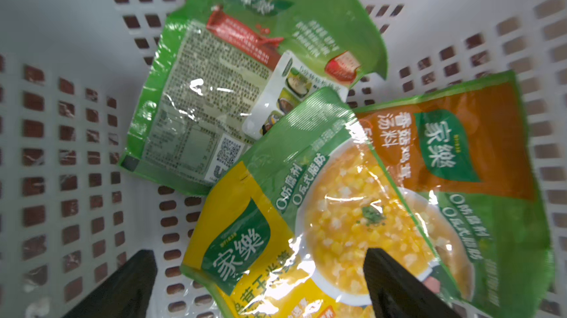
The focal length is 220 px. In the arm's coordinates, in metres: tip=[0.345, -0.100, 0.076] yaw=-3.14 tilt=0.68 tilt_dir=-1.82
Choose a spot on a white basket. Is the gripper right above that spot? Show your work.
White basket: pixel (29, 39)
Going straight down, the gripper lands at: (250, 241)
Error right in the picture ≈ -0.094 m
Error up in the picture ≈ 0.082 m
Picture right, in the arm's axes = (cos(yaw), sin(yaw)) = (cos(-3.14), sin(-3.14)) = (-1.000, -0.002)
Picture up, in the arm's axes = (-sin(yaw), cos(yaw)) = (0.002, -1.000)
Move = error right × picture right + error up × picture up = -0.094 × (-1.000, -0.002) + 0.082 × (0.002, -1.000) = (0.094, -0.082) m
Goal = tip + move = (0.345, -0.100) + (0.094, -0.082) = (0.439, -0.182) m
Distance to move = √(0.094² + (-0.082)²) = 0.125 m
Lined up (within 0.02 m)? 0.125 ≥ 0.02, so no
